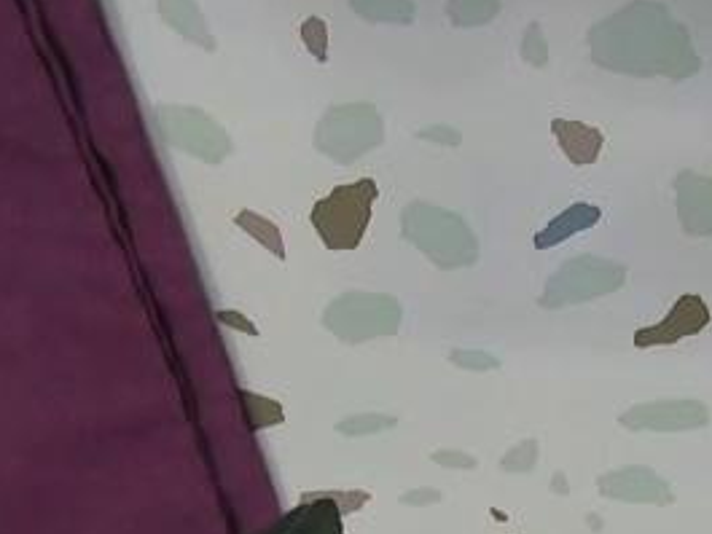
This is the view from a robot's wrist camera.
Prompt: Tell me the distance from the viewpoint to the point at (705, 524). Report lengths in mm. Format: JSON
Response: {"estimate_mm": 260}

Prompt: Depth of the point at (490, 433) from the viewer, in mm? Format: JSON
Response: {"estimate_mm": 257}

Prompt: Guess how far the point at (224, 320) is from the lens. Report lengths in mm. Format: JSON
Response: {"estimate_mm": 256}

